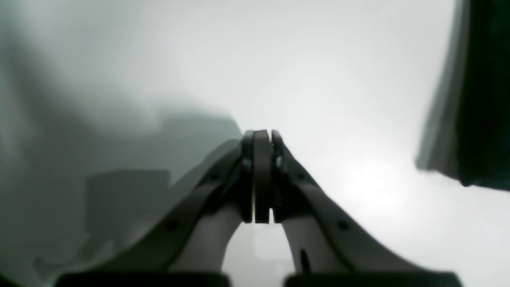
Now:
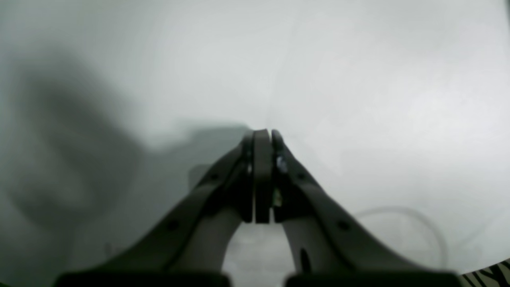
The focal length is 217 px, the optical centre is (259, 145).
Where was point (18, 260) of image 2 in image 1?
out of view
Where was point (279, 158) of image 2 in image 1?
on the gripper
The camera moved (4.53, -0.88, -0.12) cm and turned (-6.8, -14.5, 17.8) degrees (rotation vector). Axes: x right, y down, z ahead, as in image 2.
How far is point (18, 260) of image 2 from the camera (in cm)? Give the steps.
Same point in image 1: out of view, so can't triangulate
Estimated depth ≈ 19.0 cm
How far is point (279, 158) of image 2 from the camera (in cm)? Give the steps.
Same point in image 1: it moves with the camera, so can't triangulate
Estimated depth ≈ 9.2 cm
